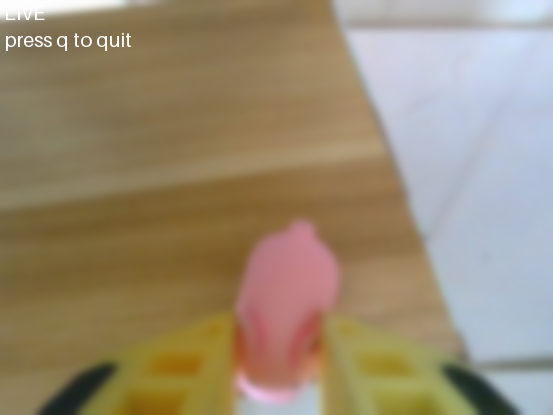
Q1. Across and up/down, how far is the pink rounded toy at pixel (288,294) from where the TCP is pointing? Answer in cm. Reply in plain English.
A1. The offset is 0.2 cm to the right and 1.3 cm up.

